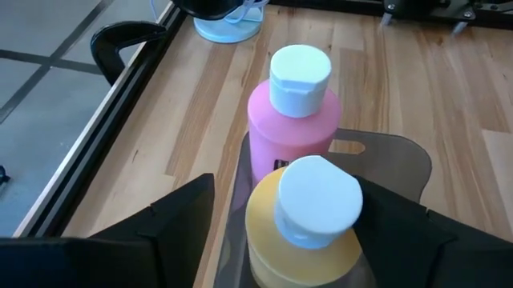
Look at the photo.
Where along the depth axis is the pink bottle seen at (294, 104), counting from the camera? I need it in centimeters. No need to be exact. ~12 cm
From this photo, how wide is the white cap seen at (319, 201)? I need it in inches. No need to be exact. ~1 in
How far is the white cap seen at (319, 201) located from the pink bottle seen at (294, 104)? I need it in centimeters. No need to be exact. ~5 cm
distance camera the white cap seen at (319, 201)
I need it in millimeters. ~81 mm
